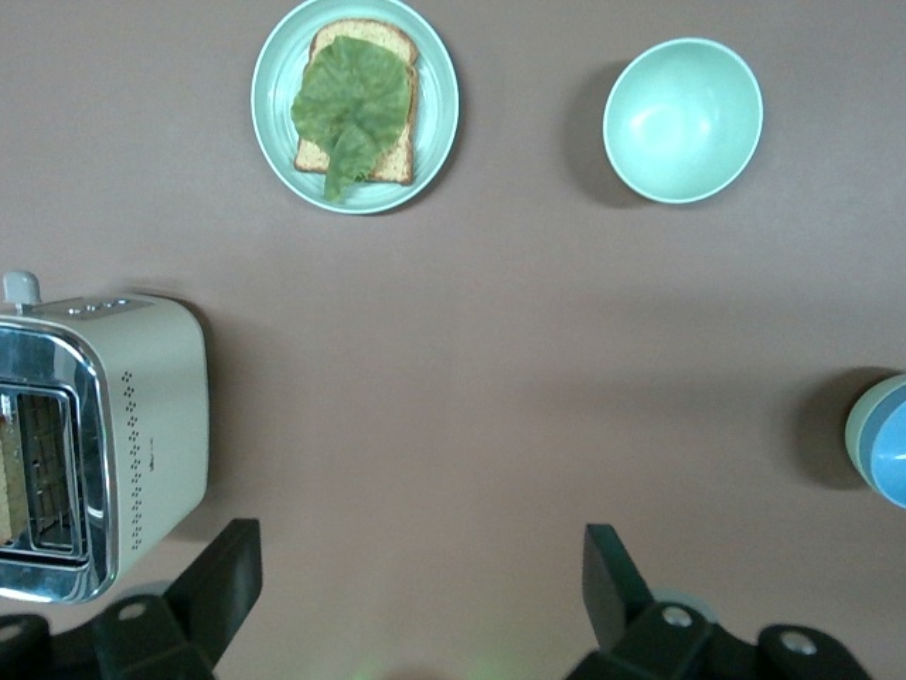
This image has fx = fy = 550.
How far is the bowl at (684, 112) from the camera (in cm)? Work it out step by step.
Physical size ≈ 13.4 cm
Edges: (629, 66), (737, 174)
Size in pixels = √((737 - 629)² + (174 - 66)²) = 153 px
Depth = focal length × physical size / size in pixels = 550 × 13.4 / 153 = 48.2 cm
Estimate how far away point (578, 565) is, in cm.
62.2
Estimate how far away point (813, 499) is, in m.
0.587
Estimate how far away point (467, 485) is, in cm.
61.2
